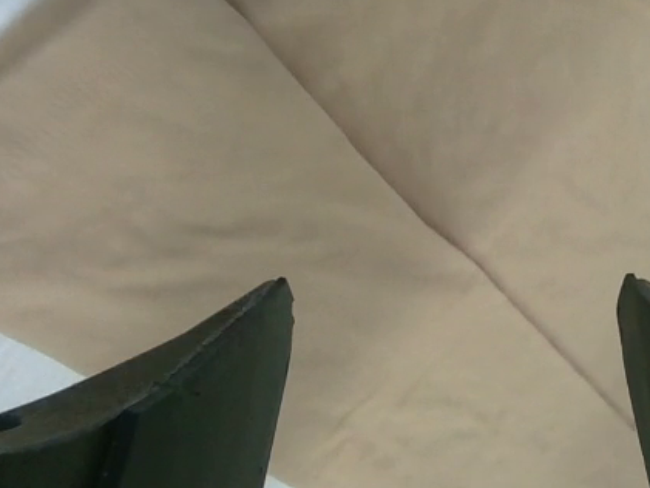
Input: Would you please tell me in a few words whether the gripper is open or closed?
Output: Open, with fingers apart
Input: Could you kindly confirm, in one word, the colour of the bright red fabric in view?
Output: Beige
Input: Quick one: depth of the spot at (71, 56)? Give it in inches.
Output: 8.6 in.
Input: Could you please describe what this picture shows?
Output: Two dark gripper fingers are held over a beige piece of fabric with a diagonal line running across it, and a pale surface shows at the corners.
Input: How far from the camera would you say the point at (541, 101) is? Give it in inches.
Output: 10.7 in.
